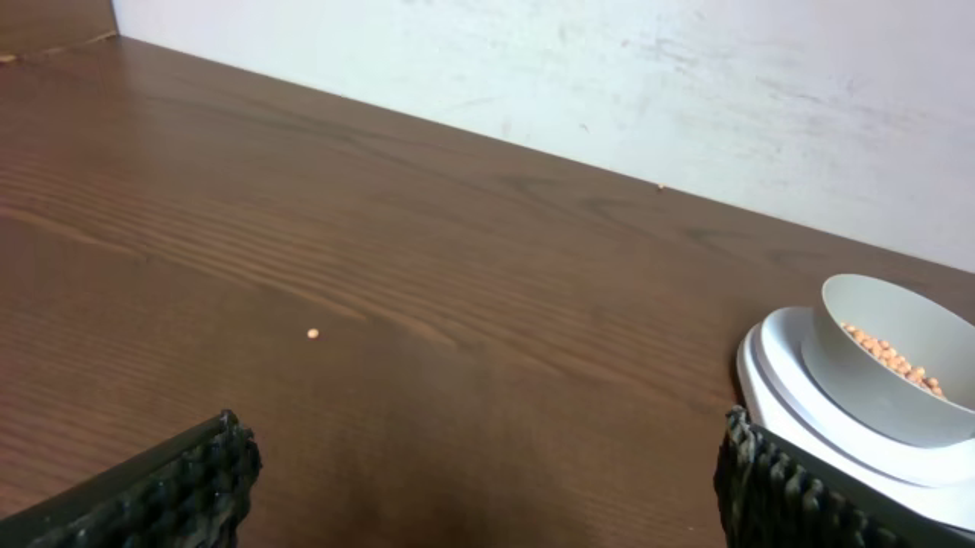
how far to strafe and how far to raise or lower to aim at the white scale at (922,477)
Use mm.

Right: 246 millimetres, down: 155 millimetres

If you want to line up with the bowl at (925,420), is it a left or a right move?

Right

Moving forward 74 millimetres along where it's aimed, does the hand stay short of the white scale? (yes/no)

Yes

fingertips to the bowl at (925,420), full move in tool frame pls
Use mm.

Right: 233 millimetres, down: 114 millimetres, forward: 131 millimetres

